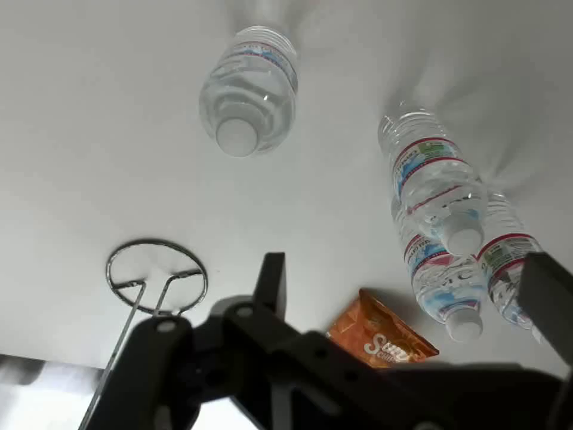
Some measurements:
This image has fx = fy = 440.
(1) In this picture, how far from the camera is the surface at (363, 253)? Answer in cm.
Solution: Maybe 55.9 cm.
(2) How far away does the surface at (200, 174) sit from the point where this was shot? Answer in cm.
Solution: Close to 50.3 cm.
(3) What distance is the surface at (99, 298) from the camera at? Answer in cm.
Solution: I'd say 62.1 cm.
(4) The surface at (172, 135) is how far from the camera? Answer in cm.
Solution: Estimated at 47.9 cm.
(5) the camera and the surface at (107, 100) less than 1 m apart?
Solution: yes
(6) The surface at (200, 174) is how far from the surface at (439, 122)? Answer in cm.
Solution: The distance is about 26.3 cm.
